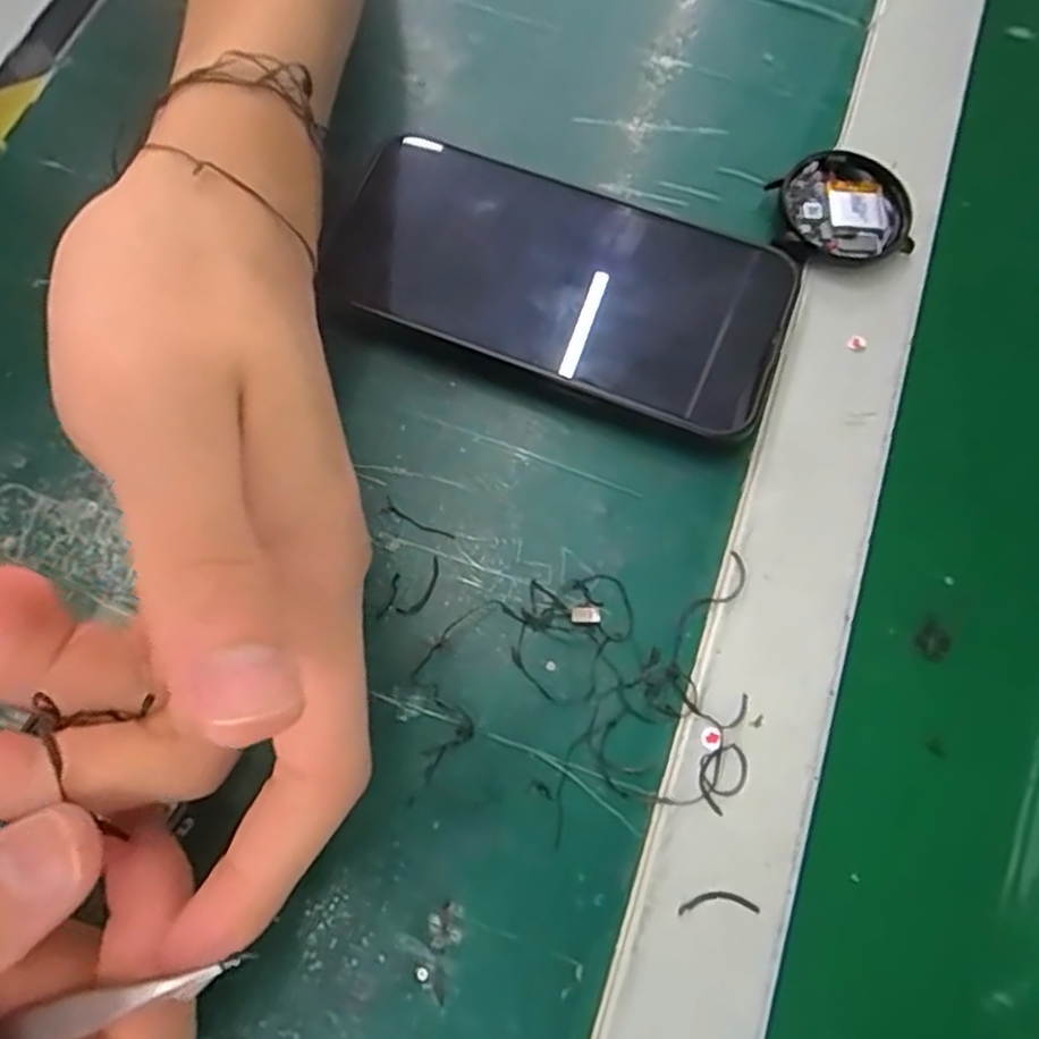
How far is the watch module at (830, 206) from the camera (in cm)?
26.5
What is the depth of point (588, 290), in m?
0.242
